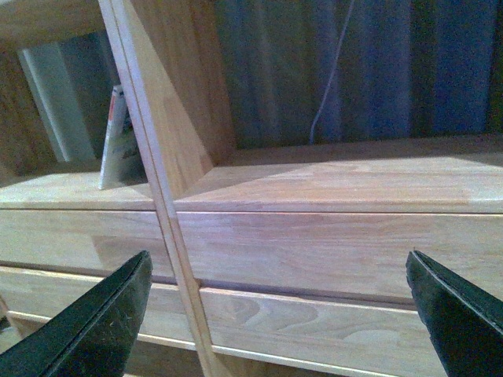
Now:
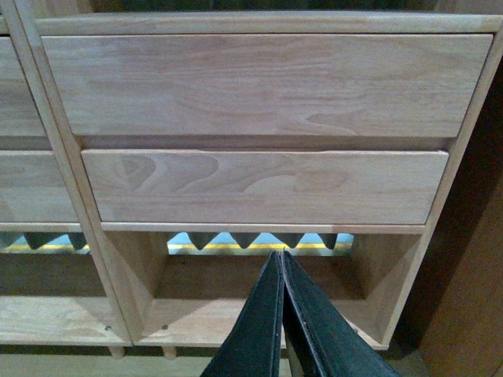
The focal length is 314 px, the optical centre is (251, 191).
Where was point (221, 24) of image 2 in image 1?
[318, 205]
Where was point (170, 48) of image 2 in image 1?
[274, 222]
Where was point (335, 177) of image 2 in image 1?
hidden
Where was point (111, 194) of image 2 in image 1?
[221, 325]
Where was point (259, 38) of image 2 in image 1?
[355, 217]
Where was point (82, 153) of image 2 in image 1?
[199, 291]
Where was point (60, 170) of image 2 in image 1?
[182, 302]
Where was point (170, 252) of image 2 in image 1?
hidden
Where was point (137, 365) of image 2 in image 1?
out of view
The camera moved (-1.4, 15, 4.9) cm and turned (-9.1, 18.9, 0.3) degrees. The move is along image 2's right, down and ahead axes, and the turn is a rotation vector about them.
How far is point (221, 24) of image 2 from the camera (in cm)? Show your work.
In image 1: (318, 205)
Lens distortion: small
Without the rotation = (318, 205) rotated by (9.1, -18.9, -0.3) degrees = (213, 155)
Shift in y = 155 − 24 = 131 px
Pixels from centre = 155 − 191 = -36 px
Depth = (focal length × move down − pixels from centre × move ahead) ÷ shift = (314 × 15 − (-36) × 4.9) ÷ 131 = (4710 − (-176.4)) ÷ 131 = 4886.4 ÷ 131 = 37.3 cm
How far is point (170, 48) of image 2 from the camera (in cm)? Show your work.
In image 1: (274, 222)
Lens distortion: small
Without the rotation = (274, 222) rotated by (9.1, -18.9, -0.3) degrees = (168, 172)
Shift in y = 172 − 48 = 124 px
Pixels from centre = 172 − 191 = -19 px
Depth = (focal length × move down − pixels from centre × move ahead) ÷ shift = (314 × 15 − (-19) × 4.9) ÷ 124 = (4710 − (-93.1)) ÷ 124 = 4803.1 ÷ 124 = 38.7 cm
